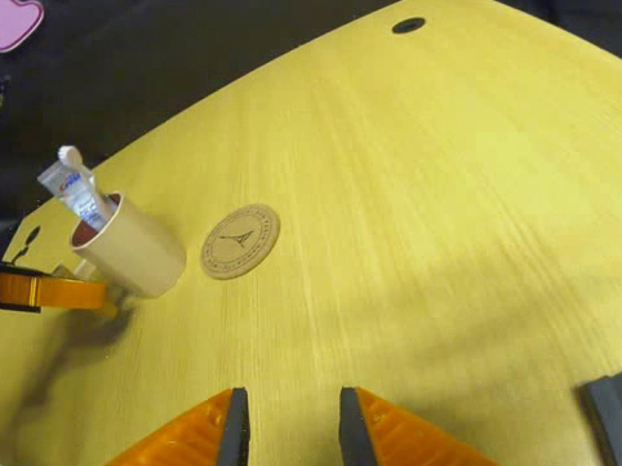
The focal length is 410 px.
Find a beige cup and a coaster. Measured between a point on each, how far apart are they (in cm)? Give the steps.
Beige cup: at (134, 251), depth ≈ 38.0 cm
Coaster: at (238, 244), depth ≈ 39.4 cm
Offset across the image ≈ 10.0 cm
Depth offset = 39.4 - 38.0 = 1.4 cm
Straight-line distance = √(offset across the image² + depth offset²) = √(10.0² + 1.4²) = 10.1 cm
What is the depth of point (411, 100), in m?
0.412
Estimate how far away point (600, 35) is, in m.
0.435
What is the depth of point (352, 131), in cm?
42.9
